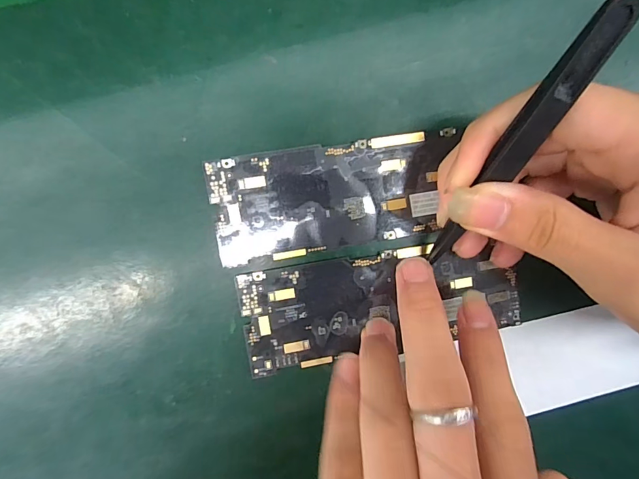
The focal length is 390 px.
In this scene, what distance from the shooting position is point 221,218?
0.166 m

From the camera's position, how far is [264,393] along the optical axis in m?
0.175

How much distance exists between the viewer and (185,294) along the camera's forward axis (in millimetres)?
173

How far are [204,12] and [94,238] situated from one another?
10.1 centimetres

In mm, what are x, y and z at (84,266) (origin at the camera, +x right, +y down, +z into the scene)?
(-96, 11, 171)

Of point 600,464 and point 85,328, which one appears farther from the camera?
point 600,464

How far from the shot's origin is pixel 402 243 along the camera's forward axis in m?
0.172

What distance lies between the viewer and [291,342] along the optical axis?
0.567 feet

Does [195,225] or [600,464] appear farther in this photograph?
[600,464]

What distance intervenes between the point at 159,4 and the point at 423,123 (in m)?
0.116

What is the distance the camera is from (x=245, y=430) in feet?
0.581

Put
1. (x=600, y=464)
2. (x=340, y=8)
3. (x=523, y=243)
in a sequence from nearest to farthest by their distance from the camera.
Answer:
1. (x=523, y=243)
2. (x=340, y=8)
3. (x=600, y=464)

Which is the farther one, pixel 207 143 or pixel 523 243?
pixel 207 143

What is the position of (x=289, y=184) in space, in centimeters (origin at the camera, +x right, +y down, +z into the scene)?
(-1.2, -2.3, 16.7)

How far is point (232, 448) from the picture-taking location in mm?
178

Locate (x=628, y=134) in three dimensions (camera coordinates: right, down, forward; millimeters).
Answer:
(91, -31, 106)

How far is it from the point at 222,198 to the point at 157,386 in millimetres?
85

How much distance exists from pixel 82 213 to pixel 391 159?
12.9cm

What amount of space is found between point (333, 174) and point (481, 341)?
3.55 inches

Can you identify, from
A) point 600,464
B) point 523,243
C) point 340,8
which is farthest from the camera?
point 600,464

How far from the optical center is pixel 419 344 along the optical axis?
0.438 ft

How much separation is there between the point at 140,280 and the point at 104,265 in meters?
0.015

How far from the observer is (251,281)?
0.170 m
